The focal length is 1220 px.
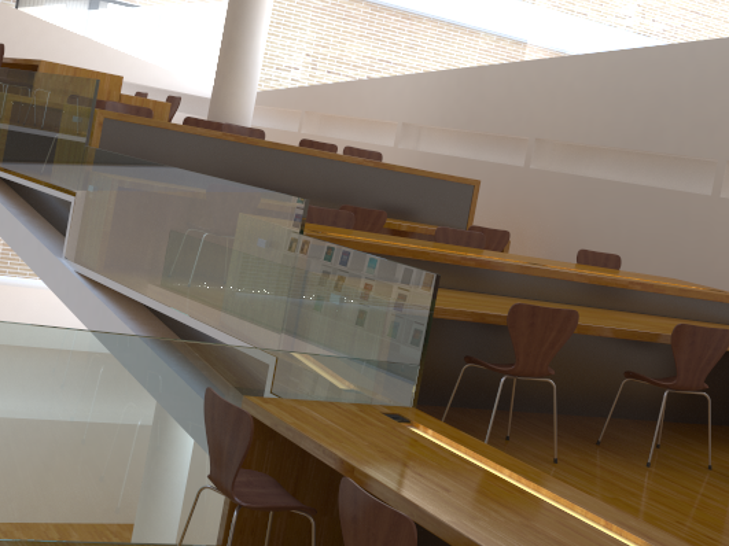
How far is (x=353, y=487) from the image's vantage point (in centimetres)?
326

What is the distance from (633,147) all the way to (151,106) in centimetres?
443

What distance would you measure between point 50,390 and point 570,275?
326 cm

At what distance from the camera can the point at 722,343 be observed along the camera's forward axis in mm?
5899

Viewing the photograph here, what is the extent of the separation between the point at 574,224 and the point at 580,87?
3.75 feet

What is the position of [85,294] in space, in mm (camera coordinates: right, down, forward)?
(-1756, 131, 7699)

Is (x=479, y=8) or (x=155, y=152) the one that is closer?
(x=155, y=152)

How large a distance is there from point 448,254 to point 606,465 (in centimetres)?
133

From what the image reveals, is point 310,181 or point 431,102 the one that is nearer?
point 310,181

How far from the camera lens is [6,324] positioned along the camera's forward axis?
4.21 metres

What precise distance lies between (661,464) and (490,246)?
3.38 meters

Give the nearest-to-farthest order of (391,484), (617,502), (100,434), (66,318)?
(391,484)
(100,434)
(617,502)
(66,318)

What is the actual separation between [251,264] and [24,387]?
6.58 ft

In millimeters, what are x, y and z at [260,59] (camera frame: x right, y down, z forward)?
(-1007, -2061, 11651)

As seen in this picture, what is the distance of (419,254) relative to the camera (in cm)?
615

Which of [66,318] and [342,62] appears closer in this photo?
[342,62]

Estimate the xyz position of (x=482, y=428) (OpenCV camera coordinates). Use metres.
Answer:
(0.57, 0.75, 5.95)

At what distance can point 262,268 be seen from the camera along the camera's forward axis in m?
6.04

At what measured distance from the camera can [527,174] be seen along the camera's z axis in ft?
34.2

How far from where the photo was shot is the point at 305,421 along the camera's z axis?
431 centimetres

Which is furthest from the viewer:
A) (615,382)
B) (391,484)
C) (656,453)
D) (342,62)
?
(342,62)

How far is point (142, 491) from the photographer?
4526 millimetres

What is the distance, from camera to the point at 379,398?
16.0 ft
